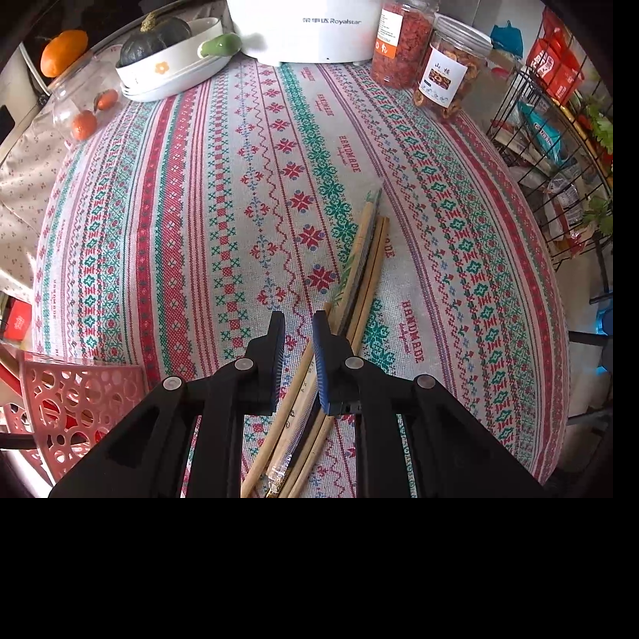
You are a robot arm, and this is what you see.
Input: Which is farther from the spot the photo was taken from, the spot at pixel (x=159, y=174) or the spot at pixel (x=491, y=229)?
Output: the spot at pixel (x=159, y=174)
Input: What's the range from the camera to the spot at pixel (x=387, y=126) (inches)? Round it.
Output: ~7 in
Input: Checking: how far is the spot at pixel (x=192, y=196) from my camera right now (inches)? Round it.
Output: ~7 in
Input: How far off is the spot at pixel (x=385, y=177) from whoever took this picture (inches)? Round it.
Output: ~7 in
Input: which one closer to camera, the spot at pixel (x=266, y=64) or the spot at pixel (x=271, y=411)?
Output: the spot at pixel (x=271, y=411)
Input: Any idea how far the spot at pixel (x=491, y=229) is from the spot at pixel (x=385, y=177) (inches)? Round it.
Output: ~4 in
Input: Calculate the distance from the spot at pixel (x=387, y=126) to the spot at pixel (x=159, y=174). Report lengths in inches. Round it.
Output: ~9 in
